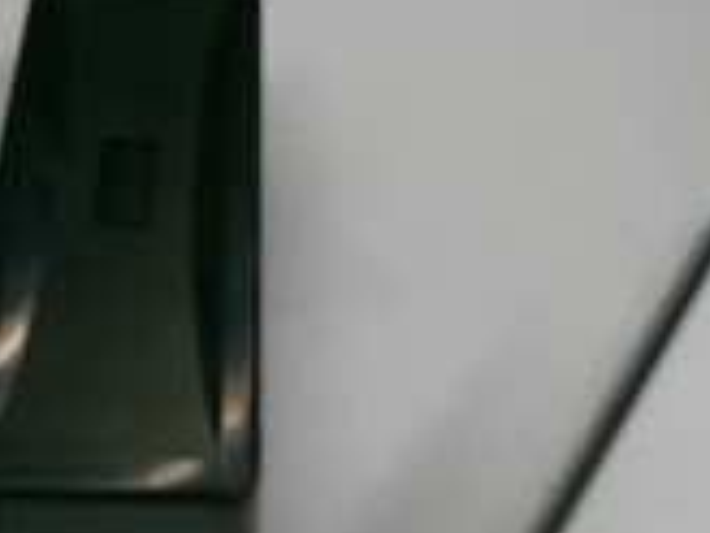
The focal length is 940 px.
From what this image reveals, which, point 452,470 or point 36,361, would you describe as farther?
point 452,470

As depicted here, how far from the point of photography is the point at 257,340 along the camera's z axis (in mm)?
157

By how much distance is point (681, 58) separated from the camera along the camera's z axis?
259 mm

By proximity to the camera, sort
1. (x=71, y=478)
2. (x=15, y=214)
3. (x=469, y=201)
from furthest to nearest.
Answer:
(x=469, y=201), (x=15, y=214), (x=71, y=478)

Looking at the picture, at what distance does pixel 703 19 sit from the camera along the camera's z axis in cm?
26.9

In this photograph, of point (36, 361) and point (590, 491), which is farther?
point (590, 491)

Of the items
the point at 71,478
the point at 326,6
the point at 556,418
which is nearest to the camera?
the point at 71,478

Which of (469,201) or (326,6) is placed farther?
(326,6)

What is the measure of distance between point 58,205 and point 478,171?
0.332 feet

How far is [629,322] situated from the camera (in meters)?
0.204

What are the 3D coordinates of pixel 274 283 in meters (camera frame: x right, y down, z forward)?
(-0.017, 0.004, 0.199)

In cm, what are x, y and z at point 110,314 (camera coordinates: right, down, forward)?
(-4.1, 0.8, 15.5)

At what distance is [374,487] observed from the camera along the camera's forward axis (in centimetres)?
17.3

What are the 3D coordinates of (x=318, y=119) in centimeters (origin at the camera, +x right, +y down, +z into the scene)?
(-0.9, -3.5, 23.0)

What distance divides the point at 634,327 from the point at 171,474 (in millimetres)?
108

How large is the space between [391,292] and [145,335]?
2.52 inches

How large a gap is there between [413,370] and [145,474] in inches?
2.62

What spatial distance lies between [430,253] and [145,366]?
80mm

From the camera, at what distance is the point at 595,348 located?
0.651 ft

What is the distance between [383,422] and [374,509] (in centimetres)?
1.8

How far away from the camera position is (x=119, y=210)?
0.550 feet

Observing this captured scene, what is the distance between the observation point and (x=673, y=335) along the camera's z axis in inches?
7.86

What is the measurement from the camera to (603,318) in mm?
203
